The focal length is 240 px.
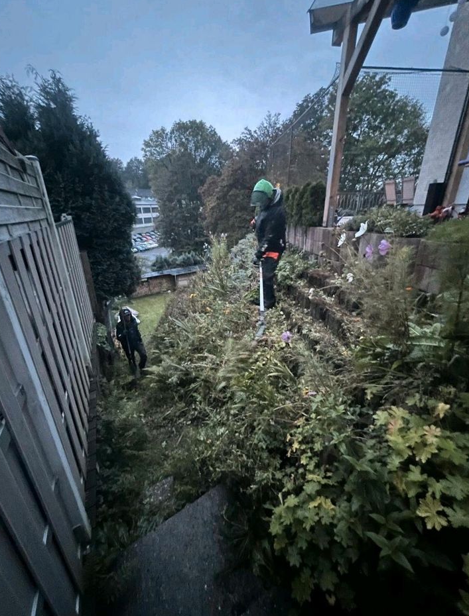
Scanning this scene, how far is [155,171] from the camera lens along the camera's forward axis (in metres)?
19.6

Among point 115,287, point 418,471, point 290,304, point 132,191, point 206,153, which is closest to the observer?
point 418,471

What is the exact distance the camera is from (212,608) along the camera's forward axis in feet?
4.44

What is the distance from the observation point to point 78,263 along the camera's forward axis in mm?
4150

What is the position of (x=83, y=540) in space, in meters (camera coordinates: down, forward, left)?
(1.48, 1.52, 0.96)

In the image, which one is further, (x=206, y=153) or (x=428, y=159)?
(x=206, y=153)

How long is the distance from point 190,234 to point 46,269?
17.4m

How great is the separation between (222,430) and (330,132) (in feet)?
34.7

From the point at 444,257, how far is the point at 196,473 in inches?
91.2

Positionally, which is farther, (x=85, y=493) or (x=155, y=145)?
(x=155, y=145)

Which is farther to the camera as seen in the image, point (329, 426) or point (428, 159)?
point (428, 159)

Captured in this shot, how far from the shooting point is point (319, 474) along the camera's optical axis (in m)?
1.37

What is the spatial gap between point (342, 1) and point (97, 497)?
22.5 ft

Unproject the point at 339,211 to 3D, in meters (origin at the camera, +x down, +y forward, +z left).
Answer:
(-1.93, 4.92, -2.11)

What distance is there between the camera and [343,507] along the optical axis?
1.15 meters

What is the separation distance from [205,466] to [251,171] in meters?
11.7

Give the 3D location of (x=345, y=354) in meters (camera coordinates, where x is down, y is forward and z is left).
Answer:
(0.39, 2.07, -0.94)

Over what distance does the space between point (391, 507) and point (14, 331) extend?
6.18 feet

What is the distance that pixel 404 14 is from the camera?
3.86 meters

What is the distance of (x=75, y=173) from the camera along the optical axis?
16.7 ft

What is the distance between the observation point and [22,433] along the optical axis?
988 mm

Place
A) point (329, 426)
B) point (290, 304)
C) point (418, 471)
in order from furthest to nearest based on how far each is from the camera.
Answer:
point (290, 304), point (329, 426), point (418, 471)

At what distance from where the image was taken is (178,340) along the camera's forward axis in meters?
4.19
